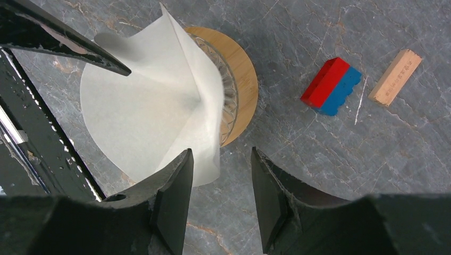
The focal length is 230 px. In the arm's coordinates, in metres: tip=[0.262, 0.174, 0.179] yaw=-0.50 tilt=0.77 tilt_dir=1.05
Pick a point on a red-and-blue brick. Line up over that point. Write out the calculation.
Red-and-blue brick: pixel (337, 78)
Where the gripper would land: (221, 154)
Offset right in the image ≈ 0.144 m
Offset up in the image ≈ 0.063 m
Image right, in the arm's axes = (cos(yaw), sin(yaw)) = (cos(-0.50), sin(-0.50)) = (0.878, -0.479)
Image up, in the arm's axes = (-sin(yaw), cos(yaw)) = (0.479, 0.878)
Move = offset right · image right + offset up · image up = 0.144 · (0.878, -0.479) + 0.063 · (0.479, 0.878) = (0.157, -0.014) m
New position = tip + move = (0.262, 0.174) + (0.157, -0.014) = (0.419, 0.160) m
Length of the move = √(0.157² + (-0.014)²) = 0.158 m
Lined up before the move (within 0.02 m)? 0.158 ≥ 0.02, so no
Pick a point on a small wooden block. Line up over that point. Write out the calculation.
Small wooden block: pixel (406, 62)
Where the gripper would land: (221, 154)
Offset right in the image ≈ 0.242 m
Offset up in the image ≈ 0.085 m
Image right, in the arm's axes = (cos(yaw), sin(yaw)) = (cos(-0.50), sin(-0.50)) = (0.878, -0.479)
Image up, in the arm's axes = (-sin(yaw), cos(yaw)) = (0.479, 0.878)
Move = offset right · image right + offset up · image up = 0.242 · (0.878, -0.479) + 0.085 · (0.479, 0.878) = (0.253, -0.041) m
New position = tip + move = (0.262, 0.174) + (0.253, -0.041) = (0.515, 0.133) m
Length of the move = √(0.253² + (-0.041)²) = 0.256 m
Lined up before the move (within 0.02 m)? 0.256 ≥ 0.02, so no
